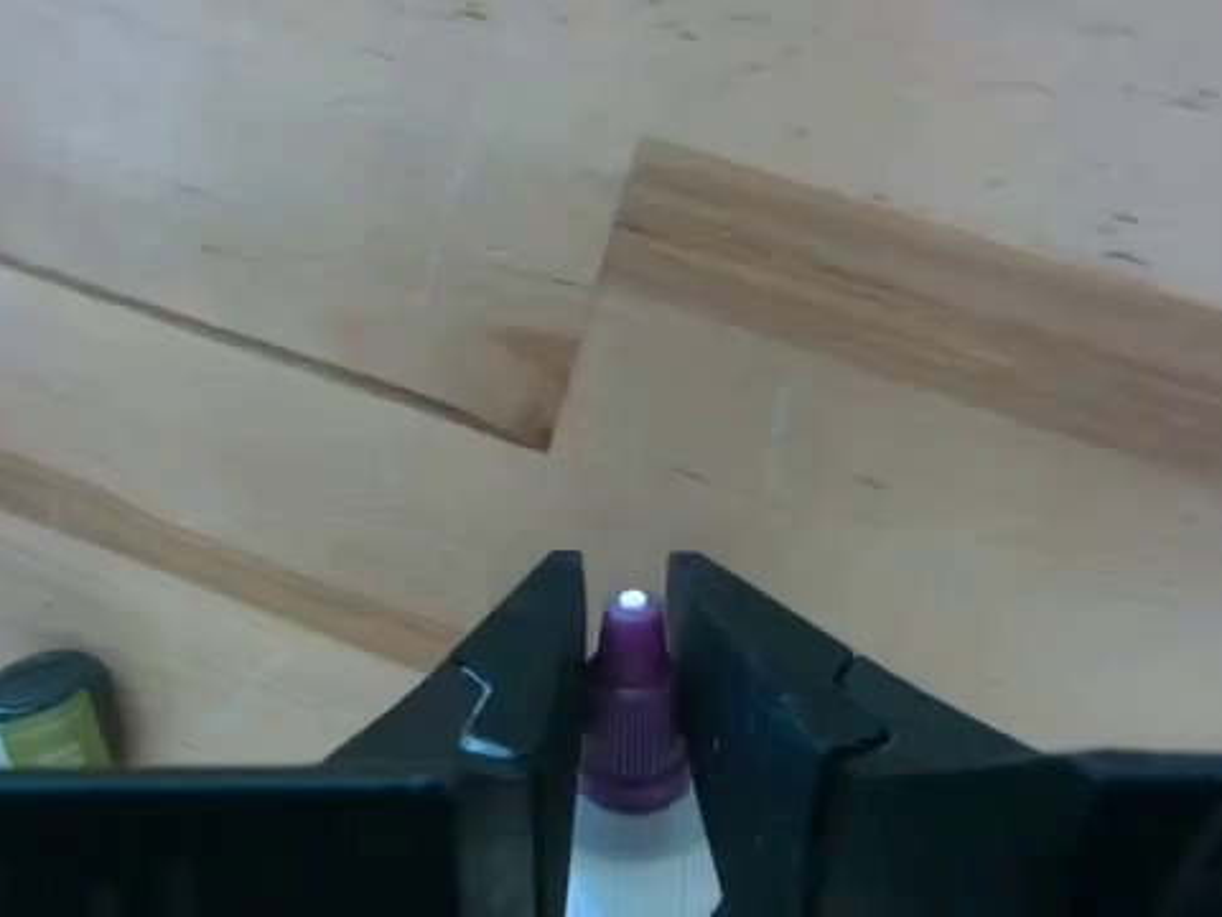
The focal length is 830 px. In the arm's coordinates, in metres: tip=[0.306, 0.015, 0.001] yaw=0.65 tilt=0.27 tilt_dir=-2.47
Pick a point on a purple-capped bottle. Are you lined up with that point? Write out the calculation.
Purple-capped bottle: pixel (630, 694)
Where the gripper would land: (646, 598)
Offset right in the image ≈ 0.001 m
Offset up in the image ≈ -0.002 m
Image right, in the arm's axes = (cos(yaw), sin(yaw)) = (cos(0.65), sin(0.65)) = (0.796, 0.605)
Image up, in the arm's axes = (-sin(yaw), cos(yaw)) = (-0.605, 0.796)
Move = offset right * image right + offset up * image up = 0.001 * (0.796, 0.605) + (-0.002) * (-0.605, 0.796) = (0.002, -0.001) m
Goal = tip + move = (0.306, 0.015) + (0.002, -0.001) = (0.308, 0.014) m
Length of the move = sqrt(0.002^2 + (-0.001)^2) = 0.002 m
Lined up (within 0.02 m)? 0.002 < 0.02, so yes
